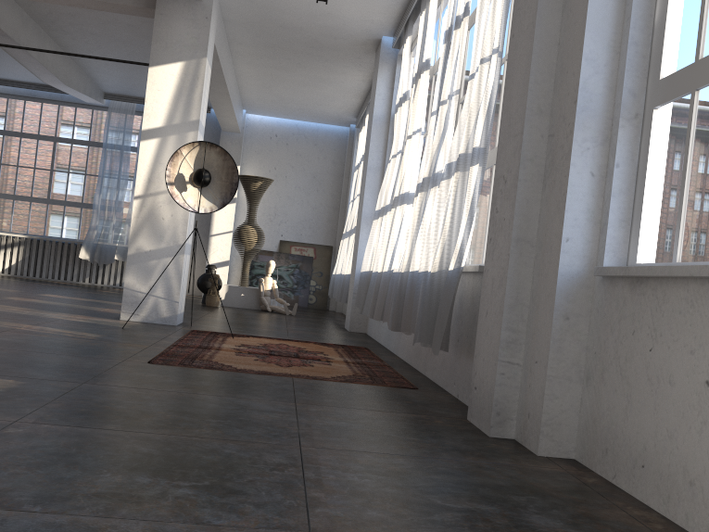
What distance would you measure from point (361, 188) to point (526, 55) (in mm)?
7462

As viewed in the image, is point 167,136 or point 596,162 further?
point 167,136

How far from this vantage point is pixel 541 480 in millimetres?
3127

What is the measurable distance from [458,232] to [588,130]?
177 centimetres

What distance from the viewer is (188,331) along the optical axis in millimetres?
8232

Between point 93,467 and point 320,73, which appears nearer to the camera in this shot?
point 93,467

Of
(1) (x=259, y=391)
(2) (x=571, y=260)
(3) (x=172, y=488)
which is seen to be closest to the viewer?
(3) (x=172, y=488)

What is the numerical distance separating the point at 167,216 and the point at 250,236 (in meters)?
5.59

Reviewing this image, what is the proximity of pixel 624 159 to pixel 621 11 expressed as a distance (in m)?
0.68

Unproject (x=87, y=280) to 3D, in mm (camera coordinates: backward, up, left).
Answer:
(-17074, -299, 5492)

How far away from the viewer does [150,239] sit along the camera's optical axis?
8.77 metres

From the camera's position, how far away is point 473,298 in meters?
5.18

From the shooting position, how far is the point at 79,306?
1016cm

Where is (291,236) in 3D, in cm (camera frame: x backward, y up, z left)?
(-1780, 63, 136)

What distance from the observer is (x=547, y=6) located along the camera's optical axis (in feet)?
13.2

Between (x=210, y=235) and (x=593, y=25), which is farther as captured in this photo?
(x=210, y=235)

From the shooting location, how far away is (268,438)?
11.1ft

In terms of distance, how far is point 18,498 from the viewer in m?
2.23

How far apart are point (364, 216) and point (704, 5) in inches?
316

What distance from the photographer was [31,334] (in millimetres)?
6397

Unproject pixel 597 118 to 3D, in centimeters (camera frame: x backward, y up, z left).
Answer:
(-366, 66, -109)

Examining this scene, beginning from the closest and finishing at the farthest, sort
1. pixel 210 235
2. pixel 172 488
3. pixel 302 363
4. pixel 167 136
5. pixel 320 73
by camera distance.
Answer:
pixel 172 488
pixel 302 363
pixel 167 136
pixel 320 73
pixel 210 235

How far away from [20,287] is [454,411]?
33.1 ft
